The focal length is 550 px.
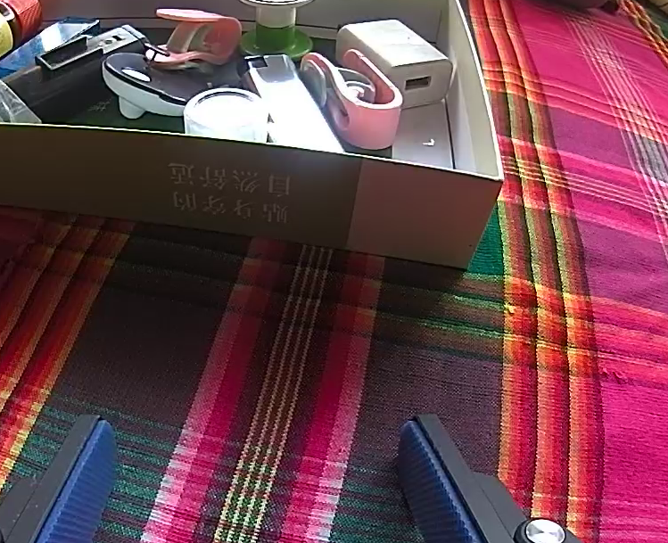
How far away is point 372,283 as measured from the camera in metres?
0.16

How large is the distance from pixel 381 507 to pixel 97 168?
0.12 m

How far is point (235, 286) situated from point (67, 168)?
0.201 ft

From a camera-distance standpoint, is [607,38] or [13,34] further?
[607,38]

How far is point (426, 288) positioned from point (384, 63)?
0.09 metres

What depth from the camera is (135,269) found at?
0.498 feet

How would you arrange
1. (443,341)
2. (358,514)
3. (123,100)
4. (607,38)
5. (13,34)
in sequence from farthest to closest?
(607,38) > (13,34) > (123,100) > (443,341) > (358,514)

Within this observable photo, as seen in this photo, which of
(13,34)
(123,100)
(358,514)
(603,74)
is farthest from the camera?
(603,74)

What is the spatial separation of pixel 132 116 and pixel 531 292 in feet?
0.50

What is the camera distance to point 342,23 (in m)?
0.25

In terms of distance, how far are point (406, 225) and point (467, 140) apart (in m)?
0.05

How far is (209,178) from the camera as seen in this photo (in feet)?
0.47

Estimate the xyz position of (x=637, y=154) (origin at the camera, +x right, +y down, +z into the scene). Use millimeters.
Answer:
(142, -54, 222)

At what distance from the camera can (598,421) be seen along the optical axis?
0.443 ft

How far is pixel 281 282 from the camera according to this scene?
0.506 feet

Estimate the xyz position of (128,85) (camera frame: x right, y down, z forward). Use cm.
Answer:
(-6.7, -6.3, 16.7)

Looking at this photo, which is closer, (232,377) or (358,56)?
(232,377)

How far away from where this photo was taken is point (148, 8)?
0.24m

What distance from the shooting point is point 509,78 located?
0.24 metres

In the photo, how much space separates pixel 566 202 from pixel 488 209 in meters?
0.07

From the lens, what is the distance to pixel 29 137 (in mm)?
136

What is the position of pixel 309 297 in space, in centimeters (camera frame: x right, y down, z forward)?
(-0.7, 0.7, 15.2)

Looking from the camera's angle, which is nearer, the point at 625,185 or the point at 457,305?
the point at 457,305
